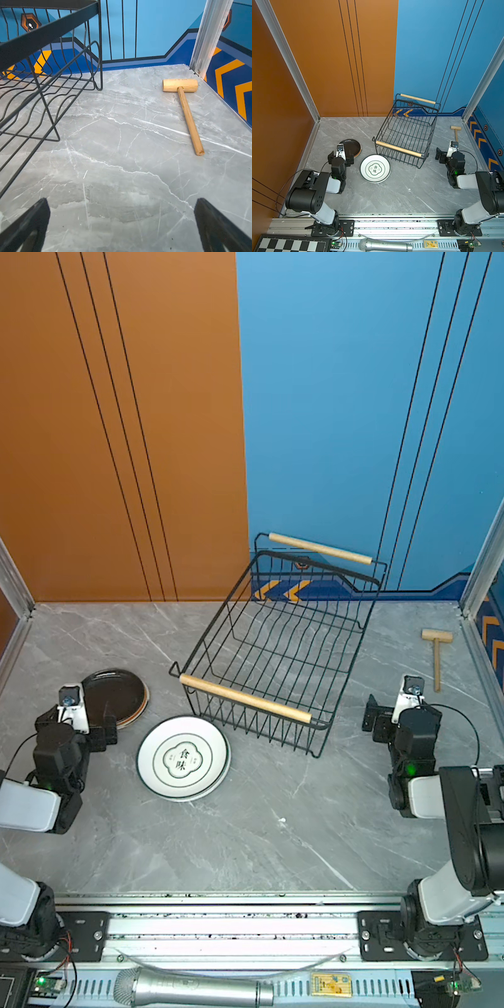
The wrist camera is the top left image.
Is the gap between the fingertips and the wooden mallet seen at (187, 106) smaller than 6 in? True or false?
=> false
